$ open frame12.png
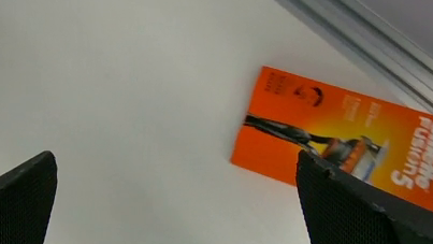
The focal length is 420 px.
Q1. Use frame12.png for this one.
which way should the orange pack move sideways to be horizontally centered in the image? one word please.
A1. left

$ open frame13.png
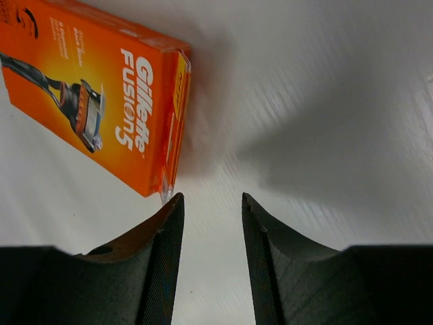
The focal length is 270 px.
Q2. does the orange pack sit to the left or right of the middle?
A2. left

